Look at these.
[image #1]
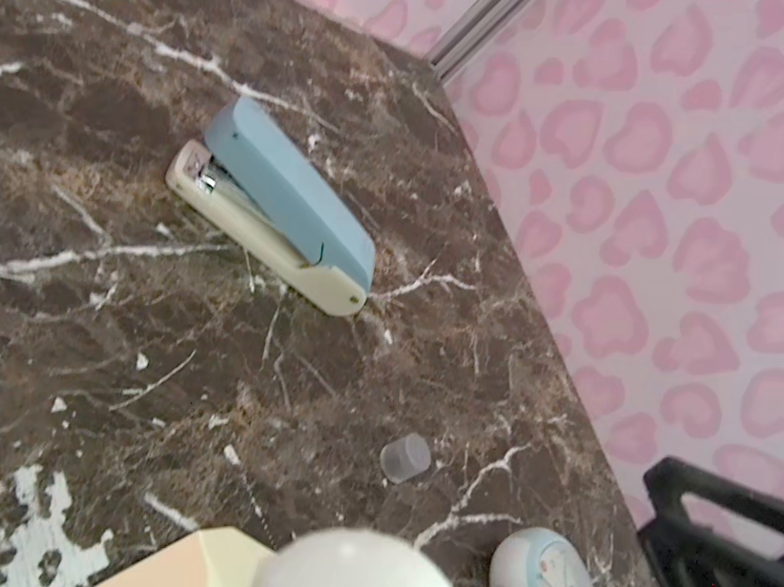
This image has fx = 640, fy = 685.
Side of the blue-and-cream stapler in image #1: left.
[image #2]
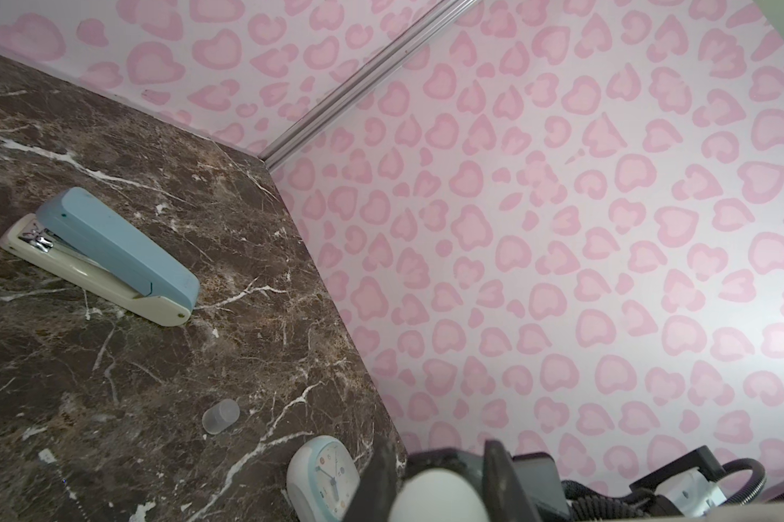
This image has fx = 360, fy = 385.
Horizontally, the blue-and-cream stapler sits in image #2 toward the left.
